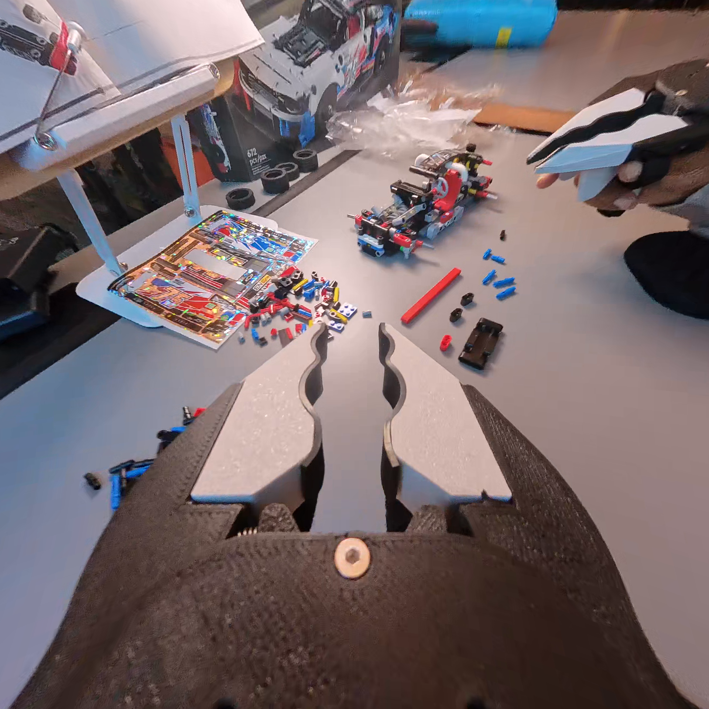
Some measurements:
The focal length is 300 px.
Q1. How far away from the viewer does the red long beam at column 431, row 295 sit?
A1. approx. 317 millimeters

Q2. Depth estimate for the grey table at column 556, row 441, please.
A2. approx. 226 millimeters

Q3. Determine whether the partly built car chassis at column 422, row 207 or point column 664, row 12 is closer to the camera.
A3. the partly built car chassis at column 422, row 207

